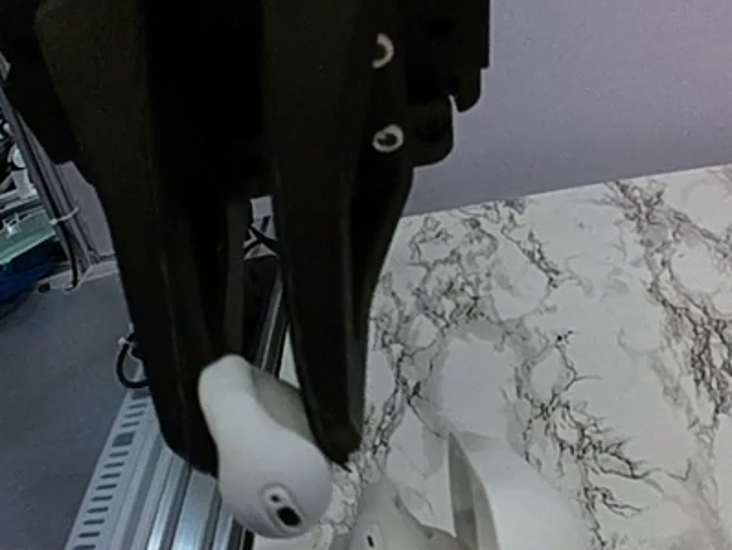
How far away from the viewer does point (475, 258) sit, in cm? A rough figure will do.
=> 57
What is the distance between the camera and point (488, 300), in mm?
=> 510
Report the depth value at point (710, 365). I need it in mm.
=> 386
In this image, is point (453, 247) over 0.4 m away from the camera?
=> yes
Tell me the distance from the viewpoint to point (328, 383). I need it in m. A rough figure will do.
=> 0.08
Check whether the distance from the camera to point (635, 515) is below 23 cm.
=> no
